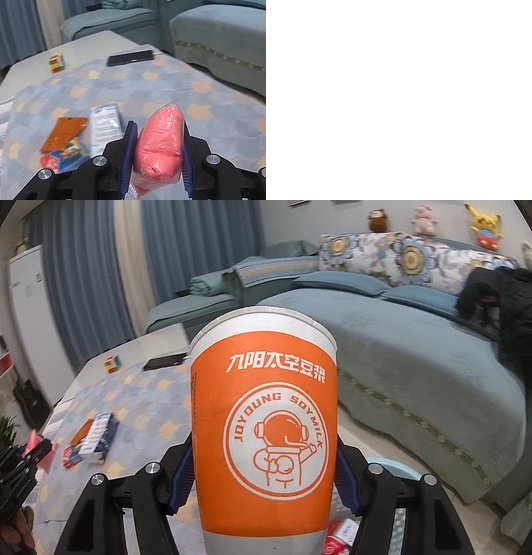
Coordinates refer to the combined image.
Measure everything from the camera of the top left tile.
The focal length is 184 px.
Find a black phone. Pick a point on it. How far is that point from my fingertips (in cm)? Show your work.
Where the fingertips would meet: at (157, 128), depth ≈ 13.1 cm
Black phone: at (131, 58), depth ≈ 62.1 cm
Ahead = object depth − fingertip depth = 62.1 − 13.1 = 49.0 cm
Right of the fingertips ≈ -9.2 cm
Down from the fingertips ≈ -11.2 cm
Total distance = √(ahead² + right² + down²) = √(49.0² + (-9.2)² + (-11.2)²) = 51.1 cm
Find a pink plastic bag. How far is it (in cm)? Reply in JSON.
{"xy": [162, 142], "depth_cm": 9.6}
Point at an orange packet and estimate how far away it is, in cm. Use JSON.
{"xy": [65, 129], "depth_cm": 33.9}
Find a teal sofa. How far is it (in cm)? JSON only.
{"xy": [261, 50], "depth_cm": 80.4}
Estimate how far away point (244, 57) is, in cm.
91.8
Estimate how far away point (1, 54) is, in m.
1.563
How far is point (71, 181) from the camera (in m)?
0.064
